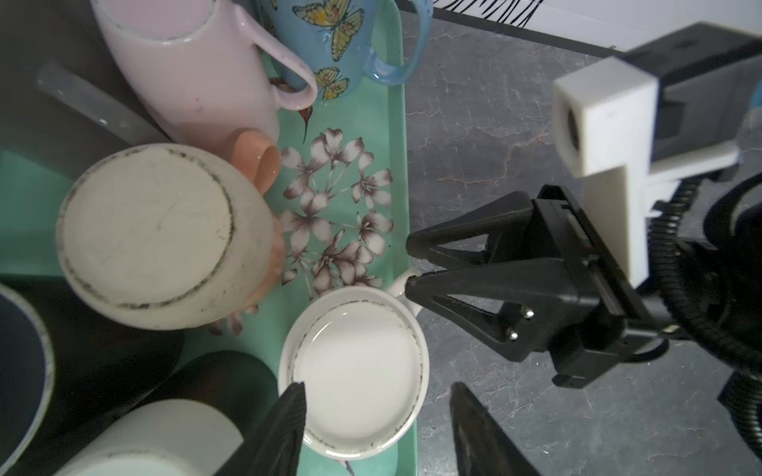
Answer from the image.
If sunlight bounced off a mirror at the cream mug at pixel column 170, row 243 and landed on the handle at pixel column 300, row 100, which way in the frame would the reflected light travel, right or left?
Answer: Right
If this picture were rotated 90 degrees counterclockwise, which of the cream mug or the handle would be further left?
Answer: The handle
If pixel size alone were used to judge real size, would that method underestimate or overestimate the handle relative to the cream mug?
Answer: Underestimate
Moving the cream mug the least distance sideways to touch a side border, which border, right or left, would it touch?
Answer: Left
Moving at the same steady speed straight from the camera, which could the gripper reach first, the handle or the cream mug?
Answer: The cream mug
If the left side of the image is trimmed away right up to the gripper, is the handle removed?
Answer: Yes
